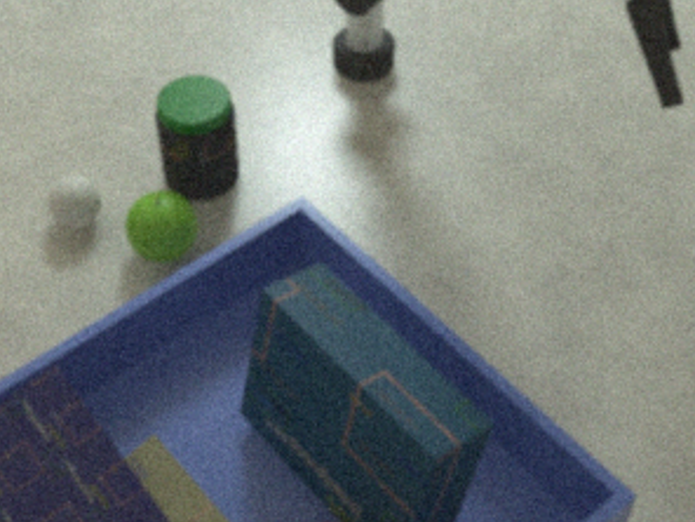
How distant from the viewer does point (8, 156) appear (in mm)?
1277

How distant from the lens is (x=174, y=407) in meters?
1.080

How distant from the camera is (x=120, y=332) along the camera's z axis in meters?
1.064

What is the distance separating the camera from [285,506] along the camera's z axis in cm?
102.1

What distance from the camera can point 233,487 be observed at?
1.031 metres

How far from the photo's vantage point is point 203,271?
3.578 feet

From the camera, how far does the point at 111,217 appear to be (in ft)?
4.016

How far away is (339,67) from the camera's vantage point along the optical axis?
4.417 ft

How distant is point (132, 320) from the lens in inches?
41.92

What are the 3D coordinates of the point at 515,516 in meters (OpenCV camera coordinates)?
(0.135, 0.206, 1.019)
